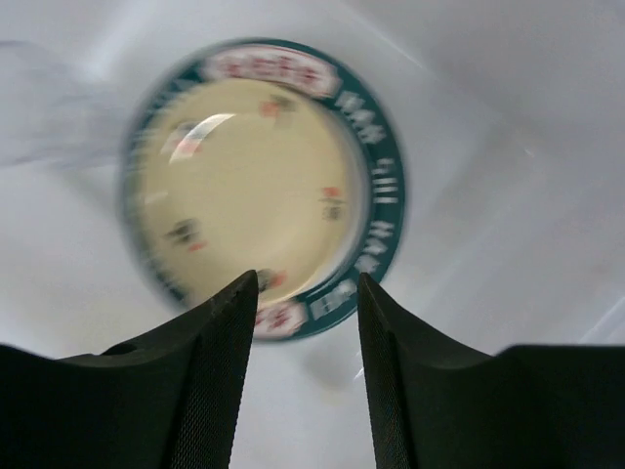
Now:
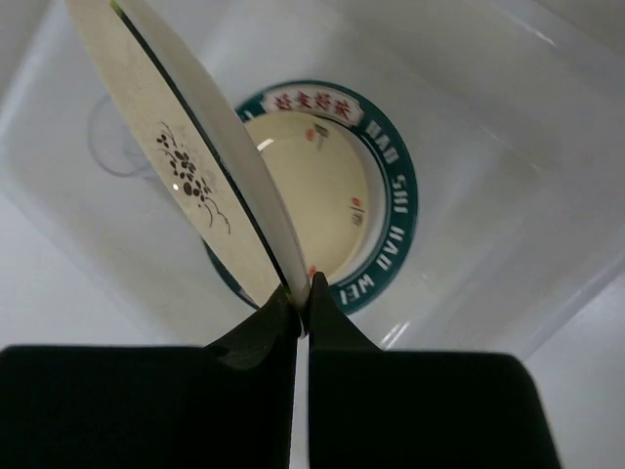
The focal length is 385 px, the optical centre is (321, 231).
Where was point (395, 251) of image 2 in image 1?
[382, 250]
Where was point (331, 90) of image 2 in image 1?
[293, 52]
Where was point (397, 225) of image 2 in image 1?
[383, 219]
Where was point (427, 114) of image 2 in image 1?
[405, 87]
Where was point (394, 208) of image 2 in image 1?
[375, 199]
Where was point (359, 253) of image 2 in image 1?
[335, 255]
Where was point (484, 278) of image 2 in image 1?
[474, 276]
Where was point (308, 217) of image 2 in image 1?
[268, 213]
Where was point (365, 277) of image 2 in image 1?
[344, 282]
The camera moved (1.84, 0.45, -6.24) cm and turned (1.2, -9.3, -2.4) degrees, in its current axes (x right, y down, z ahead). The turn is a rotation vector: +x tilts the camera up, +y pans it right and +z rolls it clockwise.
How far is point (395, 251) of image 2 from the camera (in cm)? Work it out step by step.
Same point in image 1: (382, 250)
Lens distortion: small
With the camera's turn undone = (382, 250) rotated by (-1.2, 9.3, 2.4) degrees = (447, 263)
Parallax in x = 447 - 395 = 52 px
Pixels from centre = 447 - 321 = 126 px
Depth = (focal length · move right - pixels from centre · move ahead) / parallax = (385 · 1.84 - 126 · (-6.24)) / 52 = (708.4 - (-786.24)) / 52 = 1494.64 / 52 = 28.7 cm
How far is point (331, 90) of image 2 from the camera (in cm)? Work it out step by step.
Same point in image 1: (293, 52)
Lens distortion: small
With the camera's turn undone = (293, 52) rotated by (-1.2, 9.3, 2.4) degrees = (363, 62)
Parallax in x = 363 - 331 = 32 px
Pixels from centre = 363 - 321 = 42 px
Depth = (focal length · move right - pixels from centre · move ahead) / parallax = (385 · 1.84 - 42 · (-6.24)) / 32 = (708.4 - (-262.08)) / 32 = 970.48 / 32 = 30.3 cm
